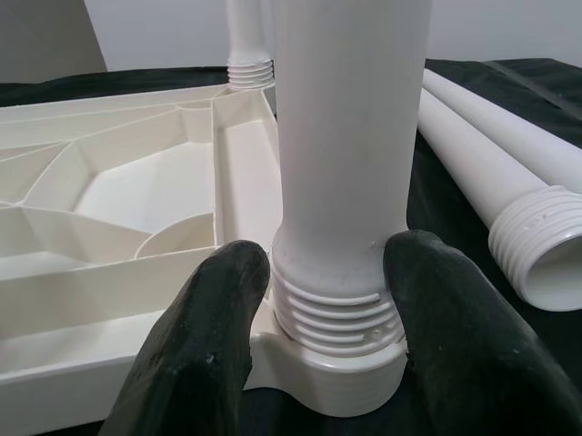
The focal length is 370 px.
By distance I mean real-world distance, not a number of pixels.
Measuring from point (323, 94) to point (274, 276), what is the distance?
57 millimetres

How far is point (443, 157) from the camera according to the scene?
250 millimetres

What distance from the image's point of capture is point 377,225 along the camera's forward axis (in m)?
0.10

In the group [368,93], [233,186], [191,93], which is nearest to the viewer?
[368,93]

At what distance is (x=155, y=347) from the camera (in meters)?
0.06

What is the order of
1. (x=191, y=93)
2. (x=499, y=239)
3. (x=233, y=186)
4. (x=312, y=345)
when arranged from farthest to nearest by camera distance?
(x=191, y=93)
(x=233, y=186)
(x=499, y=239)
(x=312, y=345)

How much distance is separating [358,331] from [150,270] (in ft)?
0.29

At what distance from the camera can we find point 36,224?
0.19 m

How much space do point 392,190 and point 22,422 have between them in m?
0.13

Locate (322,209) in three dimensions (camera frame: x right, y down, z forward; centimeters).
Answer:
(0.8, -0.1, 9.6)

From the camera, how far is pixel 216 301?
0.07m

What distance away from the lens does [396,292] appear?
0.301ft

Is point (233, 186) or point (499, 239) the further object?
point (233, 186)

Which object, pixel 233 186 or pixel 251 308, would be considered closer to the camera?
pixel 251 308

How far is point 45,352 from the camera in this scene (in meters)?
0.14

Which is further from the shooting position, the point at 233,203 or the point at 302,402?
the point at 233,203

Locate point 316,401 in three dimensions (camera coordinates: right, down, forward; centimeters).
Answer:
(0.8, 6.0, 11.6)

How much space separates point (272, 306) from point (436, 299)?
6.4cm

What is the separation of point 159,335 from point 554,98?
45.1cm

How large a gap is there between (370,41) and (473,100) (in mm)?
284

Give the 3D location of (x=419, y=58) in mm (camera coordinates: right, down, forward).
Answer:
(28, -34, 81)

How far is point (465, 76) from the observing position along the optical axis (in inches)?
17.94

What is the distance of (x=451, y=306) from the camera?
0.07 m
